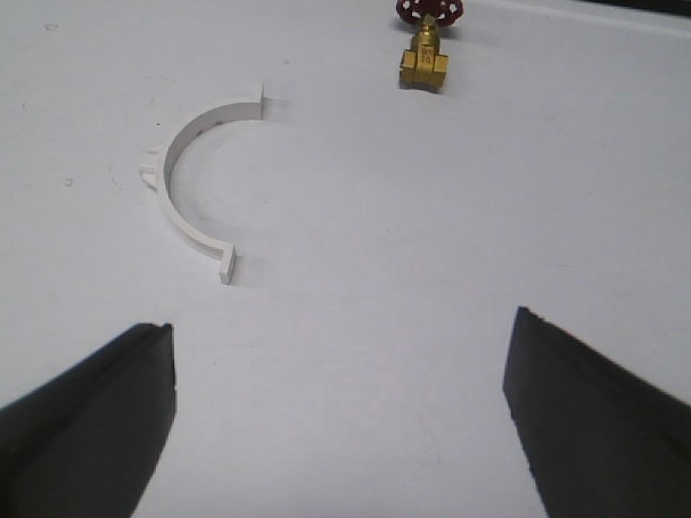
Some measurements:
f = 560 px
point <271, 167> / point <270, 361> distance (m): 0.139
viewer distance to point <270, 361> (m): 0.349
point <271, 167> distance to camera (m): 0.399
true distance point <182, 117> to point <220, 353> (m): 0.179
